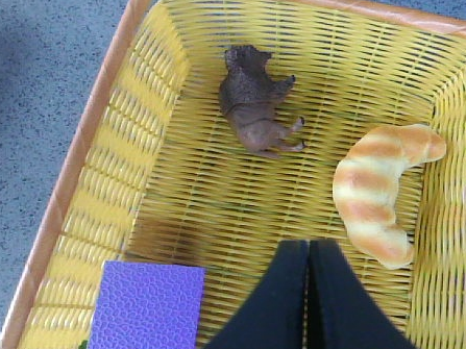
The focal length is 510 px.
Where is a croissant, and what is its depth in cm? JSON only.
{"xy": [367, 175], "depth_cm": 36.9}
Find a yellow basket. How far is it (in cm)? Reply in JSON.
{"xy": [158, 184], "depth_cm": 39.6}
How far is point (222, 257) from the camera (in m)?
0.383
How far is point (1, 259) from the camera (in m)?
0.385
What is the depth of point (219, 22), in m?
0.406
